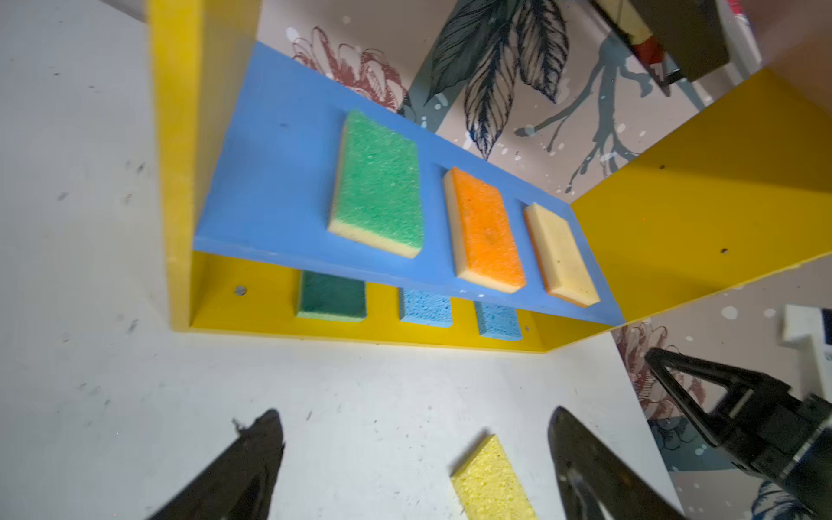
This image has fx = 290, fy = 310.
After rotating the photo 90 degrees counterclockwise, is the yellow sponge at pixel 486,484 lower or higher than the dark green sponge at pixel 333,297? higher
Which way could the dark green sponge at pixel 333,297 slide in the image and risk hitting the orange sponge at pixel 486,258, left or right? right
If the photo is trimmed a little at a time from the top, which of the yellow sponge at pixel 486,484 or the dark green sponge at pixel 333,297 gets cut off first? the dark green sponge
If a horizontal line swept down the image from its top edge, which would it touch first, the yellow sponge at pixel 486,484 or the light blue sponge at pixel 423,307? the light blue sponge
